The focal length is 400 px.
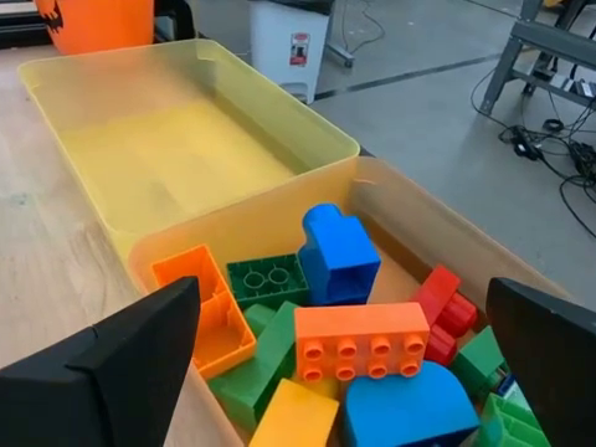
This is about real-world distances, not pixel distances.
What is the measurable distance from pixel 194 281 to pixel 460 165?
2.10 m

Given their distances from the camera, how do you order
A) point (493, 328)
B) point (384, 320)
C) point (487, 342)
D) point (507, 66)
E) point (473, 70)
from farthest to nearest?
1. point (473, 70)
2. point (507, 66)
3. point (487, 342)
4. point (384, 320)
5. point (493, 328)

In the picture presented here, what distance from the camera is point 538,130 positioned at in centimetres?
234.7

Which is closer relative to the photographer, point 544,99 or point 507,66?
point 507,66

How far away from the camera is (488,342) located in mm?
230

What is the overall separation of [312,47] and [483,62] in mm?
1780

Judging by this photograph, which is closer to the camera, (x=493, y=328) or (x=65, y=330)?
(x=493, y=328)

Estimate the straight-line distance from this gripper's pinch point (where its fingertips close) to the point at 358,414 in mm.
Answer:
113

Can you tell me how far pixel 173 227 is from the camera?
0.22 metres

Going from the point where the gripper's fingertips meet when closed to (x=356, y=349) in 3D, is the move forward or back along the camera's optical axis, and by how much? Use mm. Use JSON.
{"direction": "forward", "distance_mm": 76}

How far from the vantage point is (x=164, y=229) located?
22.1 centimetres

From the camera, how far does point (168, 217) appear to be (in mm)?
323

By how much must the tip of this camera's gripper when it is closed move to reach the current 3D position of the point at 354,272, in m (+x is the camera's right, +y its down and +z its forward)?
(0.018, 0.009, 0.117)

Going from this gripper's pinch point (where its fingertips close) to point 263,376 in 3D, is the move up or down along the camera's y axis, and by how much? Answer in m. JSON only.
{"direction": "down", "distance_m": 0.057}

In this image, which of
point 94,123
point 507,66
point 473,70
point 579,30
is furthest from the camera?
point 473,70

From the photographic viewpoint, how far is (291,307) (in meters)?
0.23

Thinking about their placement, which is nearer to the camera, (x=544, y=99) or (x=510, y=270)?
(x=510, y=270)

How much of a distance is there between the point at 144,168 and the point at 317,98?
2.18 meters

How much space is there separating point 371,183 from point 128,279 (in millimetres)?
186

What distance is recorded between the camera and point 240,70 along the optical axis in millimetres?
403

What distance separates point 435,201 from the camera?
265 mm

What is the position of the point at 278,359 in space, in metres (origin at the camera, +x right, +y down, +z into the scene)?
(-0.010, 0.070, 0.206)

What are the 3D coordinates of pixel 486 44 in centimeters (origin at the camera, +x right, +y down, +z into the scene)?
(165.5, -157.8, 346.2)

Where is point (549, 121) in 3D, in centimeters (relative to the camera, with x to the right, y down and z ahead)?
(155.9, -63.5, 242.7)

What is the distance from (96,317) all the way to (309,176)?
0.537ft

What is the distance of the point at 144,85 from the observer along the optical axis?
0.42 m

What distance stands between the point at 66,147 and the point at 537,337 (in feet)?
1.34
